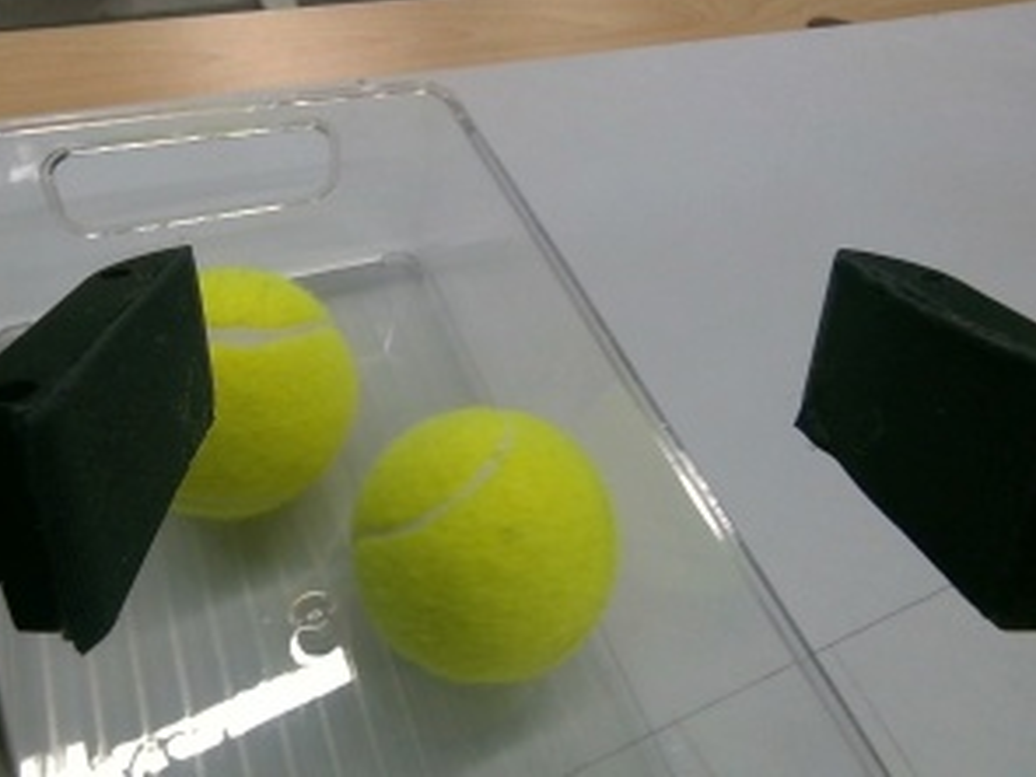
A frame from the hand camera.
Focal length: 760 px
Give your best guess for how wide the tennis ball at (484, 526) is. Give it in mm. -> 57
The tennis ball at (484, 526) and the tray: which one is nearer to the camera? -> tennis ball
What's the as-the-crow-flies distance from the tray at (341, 187) to the tennis ball at (484, 526), in mm? -> 148
